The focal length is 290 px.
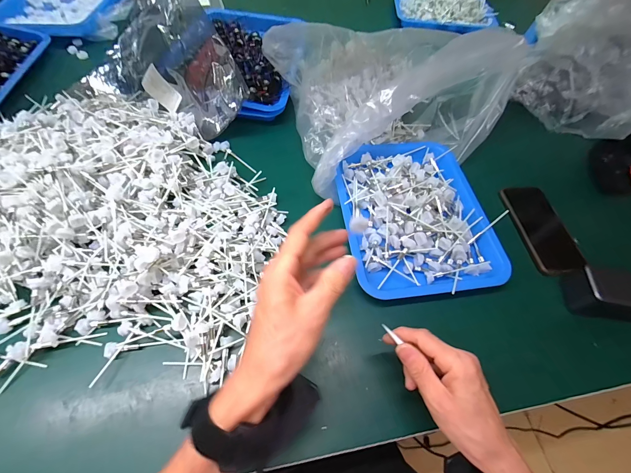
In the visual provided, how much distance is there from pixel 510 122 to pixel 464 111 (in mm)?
228

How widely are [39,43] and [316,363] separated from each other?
0.932 metres

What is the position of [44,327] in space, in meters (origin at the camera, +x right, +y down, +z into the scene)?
(-0.327, 0.110, 0.352)

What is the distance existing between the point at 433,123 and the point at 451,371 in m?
0.479

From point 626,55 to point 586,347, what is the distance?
2.001ft

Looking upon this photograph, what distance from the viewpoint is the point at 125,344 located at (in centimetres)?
35.2

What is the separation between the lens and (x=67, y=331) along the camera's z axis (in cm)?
35.5

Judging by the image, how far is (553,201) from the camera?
0.663 meters

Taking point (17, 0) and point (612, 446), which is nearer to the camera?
point (17, 0)

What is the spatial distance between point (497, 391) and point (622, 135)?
556mm

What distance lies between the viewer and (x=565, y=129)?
634 mm

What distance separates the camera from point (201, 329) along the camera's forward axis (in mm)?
339

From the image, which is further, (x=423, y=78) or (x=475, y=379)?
(x=423, y=78)

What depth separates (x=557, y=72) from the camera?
2.044ft

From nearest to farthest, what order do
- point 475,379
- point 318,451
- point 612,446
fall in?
point 475,379 < point 318,451 < point 612,446

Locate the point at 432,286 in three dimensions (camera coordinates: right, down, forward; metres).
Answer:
(0.163, 0.070, 0.407)

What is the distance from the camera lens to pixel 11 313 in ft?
1.230

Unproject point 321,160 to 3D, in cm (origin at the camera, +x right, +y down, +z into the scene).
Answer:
(1.0, -11.6, 44.4)

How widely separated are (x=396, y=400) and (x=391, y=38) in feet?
2.153

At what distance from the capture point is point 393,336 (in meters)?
0.296

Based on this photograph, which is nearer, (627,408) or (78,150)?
(78,150)

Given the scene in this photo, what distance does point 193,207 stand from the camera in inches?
17.27

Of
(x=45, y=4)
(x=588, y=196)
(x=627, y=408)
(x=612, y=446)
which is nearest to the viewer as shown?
(x=588, y=196)
